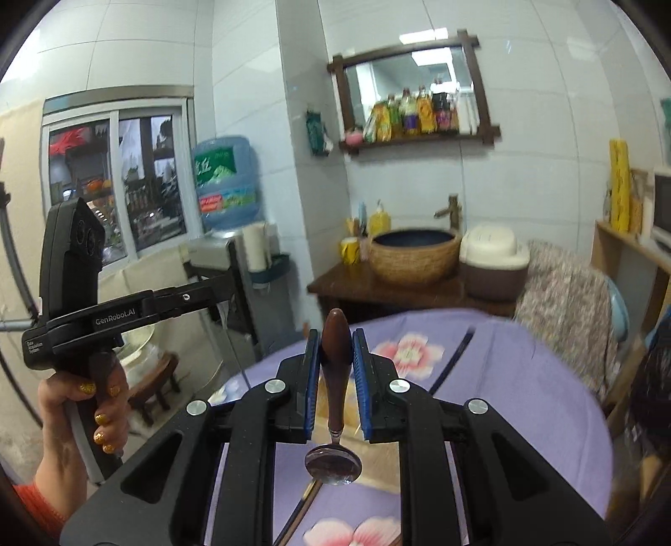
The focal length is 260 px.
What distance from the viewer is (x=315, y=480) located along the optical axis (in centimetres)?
29.0

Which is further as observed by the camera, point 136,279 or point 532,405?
point 136,279

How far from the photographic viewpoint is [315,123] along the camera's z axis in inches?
38.50

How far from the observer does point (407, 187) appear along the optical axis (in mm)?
1158

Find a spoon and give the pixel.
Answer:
[334, 420]

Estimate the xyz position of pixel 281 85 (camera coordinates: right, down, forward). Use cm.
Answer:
(-22.2, -76.3, 84.0)

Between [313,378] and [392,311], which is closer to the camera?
[313,378]

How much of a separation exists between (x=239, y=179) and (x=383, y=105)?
0.711m

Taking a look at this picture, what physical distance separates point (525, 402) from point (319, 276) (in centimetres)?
93.4

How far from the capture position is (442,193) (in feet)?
3.549

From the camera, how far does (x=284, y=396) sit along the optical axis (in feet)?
0.246

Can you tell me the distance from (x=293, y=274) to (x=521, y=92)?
4.465 feet

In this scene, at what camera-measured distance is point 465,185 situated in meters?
1.015

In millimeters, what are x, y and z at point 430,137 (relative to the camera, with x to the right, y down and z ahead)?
(399, -567, 931)

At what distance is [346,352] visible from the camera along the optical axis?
10.7 centimetres

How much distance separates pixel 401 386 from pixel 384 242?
1.046 meters

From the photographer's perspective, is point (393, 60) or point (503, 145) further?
point (393, 60)

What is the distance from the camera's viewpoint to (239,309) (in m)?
1.012
